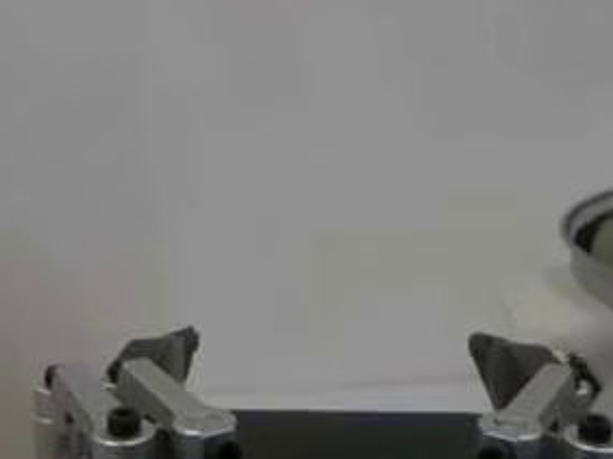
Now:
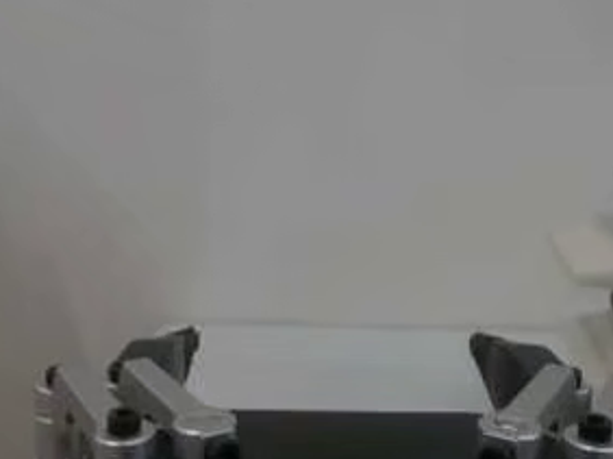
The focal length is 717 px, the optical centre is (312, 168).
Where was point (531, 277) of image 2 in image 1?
[496, 324]
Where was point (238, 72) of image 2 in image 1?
[189, 140]
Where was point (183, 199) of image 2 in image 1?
[143, 270]
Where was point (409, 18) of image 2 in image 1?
[355, 77]
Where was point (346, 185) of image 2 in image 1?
[306, 246]
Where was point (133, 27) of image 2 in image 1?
[82, 101]
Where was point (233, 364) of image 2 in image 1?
hidden
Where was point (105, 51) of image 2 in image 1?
[54, 126]
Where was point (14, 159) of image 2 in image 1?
out of view
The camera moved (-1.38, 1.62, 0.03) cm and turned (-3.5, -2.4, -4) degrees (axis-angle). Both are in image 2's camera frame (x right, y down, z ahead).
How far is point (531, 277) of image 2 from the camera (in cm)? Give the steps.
In image 1: (496, 324)
Lens distortion: small
With the camera's turn undone = (496, 324) rotated by (3.5, 2.4, 4) degrees = (516, 294)
Shift in y = 294 - 277 = 17 px
Pixels from centre = 294 - 168 = 126 px
Depth = (focal length · move down - pixels from centre · move ahead) / shift = (717 · 1.62 - 126 · 0.03) / 17 = (1161.54 - 3.78) / 17 = 1157.76 / 17 = 68.1 cm
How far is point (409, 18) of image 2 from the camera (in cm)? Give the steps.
In image 1: (355, 77)
Lens distortion: small
With the camera's turn undone = (355, 77) rotated by (3.5, 2.4, 4) degrees = (394, 36)
Shift in y = 36 - 18 = 18 px
Pixels from centre = 36 - 168 = -132 px
Depth = (focal length · move down - pixels from centre · move ahead) / shift = (717 · 1.62 - (-132) · 0.03) / 18 = (1161.54 - (-3.96)) / 18 = 1165.5 / 18 = 64.8 cm
